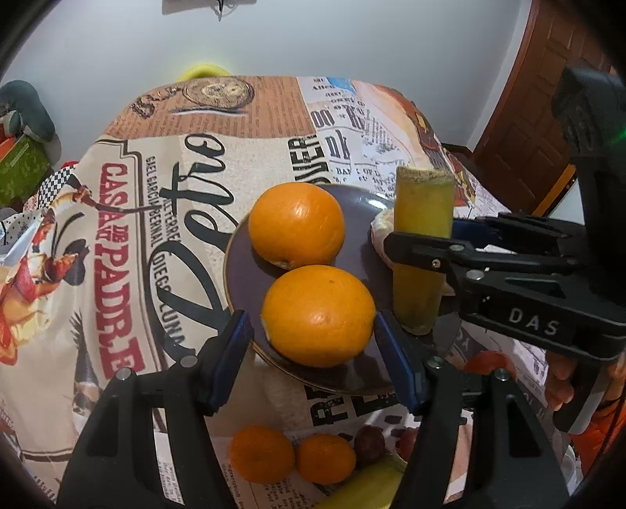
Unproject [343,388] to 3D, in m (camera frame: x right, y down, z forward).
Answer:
(0.017, 0.076, 0.120)

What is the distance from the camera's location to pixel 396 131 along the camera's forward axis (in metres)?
0.332

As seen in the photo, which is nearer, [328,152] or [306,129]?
[328,152]

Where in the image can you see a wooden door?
[540,118]

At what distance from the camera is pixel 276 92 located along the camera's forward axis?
36.4cm

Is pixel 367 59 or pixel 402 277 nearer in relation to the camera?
pixel 402 277

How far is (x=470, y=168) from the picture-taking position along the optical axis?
1647 mm

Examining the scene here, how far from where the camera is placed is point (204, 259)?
0.180m

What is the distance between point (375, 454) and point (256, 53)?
128.0cm

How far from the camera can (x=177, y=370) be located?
6.4 cm

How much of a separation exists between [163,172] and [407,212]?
0.263m

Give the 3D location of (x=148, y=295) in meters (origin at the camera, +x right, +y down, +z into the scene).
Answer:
(-0.127, 0.033, 0.151)

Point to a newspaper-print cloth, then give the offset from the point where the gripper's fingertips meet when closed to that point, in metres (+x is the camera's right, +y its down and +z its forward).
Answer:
(157,196), offset (-0.169, -0.095, 0.084)

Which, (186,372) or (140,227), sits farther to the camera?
(140,227)

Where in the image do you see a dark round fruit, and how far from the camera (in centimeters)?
[370,442], 10.5 centimeters

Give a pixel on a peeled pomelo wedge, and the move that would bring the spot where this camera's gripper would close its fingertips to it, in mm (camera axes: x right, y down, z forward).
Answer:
[378,231], offset (55, -52, 69)

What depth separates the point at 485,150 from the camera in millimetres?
1557

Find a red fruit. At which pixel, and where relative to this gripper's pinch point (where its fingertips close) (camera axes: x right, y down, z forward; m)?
(488, 362), offset (0.129, 0.046, -0.003)

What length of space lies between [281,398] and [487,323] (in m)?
0.124

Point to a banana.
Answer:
[367,485]

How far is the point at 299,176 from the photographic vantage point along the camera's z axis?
268 mm

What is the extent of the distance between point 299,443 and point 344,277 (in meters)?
0.108

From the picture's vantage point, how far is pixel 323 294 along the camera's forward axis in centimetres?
11.4
